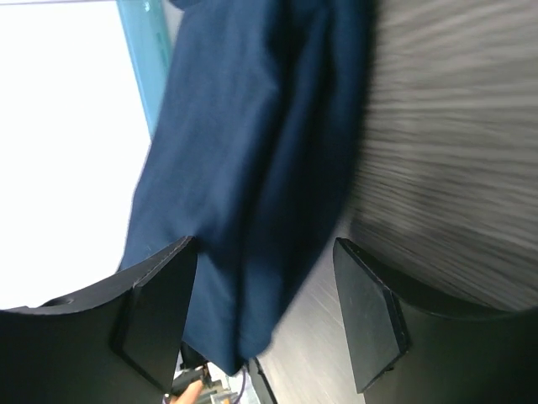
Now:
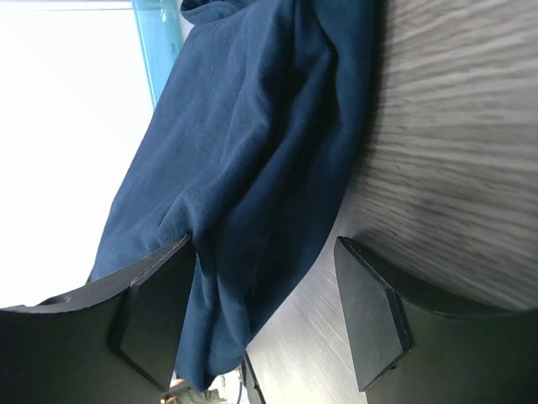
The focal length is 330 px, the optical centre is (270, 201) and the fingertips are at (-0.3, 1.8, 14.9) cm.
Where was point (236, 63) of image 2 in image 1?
[238, 34]
